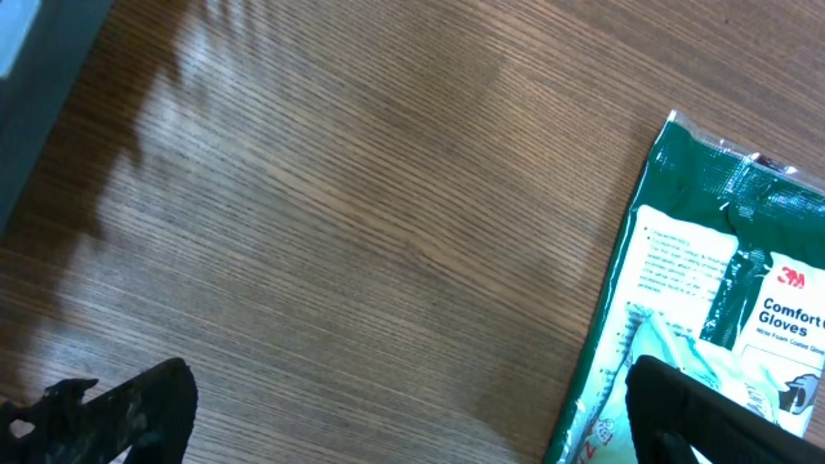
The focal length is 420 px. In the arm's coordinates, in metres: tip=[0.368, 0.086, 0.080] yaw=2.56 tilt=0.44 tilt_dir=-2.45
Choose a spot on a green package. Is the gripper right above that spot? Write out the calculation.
Green package: at (717, 259)
Where the gripper would land: (382, 299)
Error right in the image ~ 0.162 m
Error up in the image ~ 0.019 m
Image right, in the arm's axes = (cos(yaw), sin(yaw)) = (cos(2.56), sin(2.56)) = (-0.836, 0.549)
Image up, in the arm's axes = (-sin(yaw), cos(yaw)) = (-0.549, -0.836)
Move = error right * image right + error up * image up = 0.162 * (-0.836, 0.549) + 0.019 * (-0.549, -0.836) = (-0.146, 0.073) m
Target = tip + move = (0.368, 0.086) + (-0.146, 0.073) = (0.222, 0.159) m
Length of the move = sqrt((-0.146)**2 + 0.073**2) = 0.163 m
Lined up (within 0.02 m)? 0.163 >= 0.02, so no
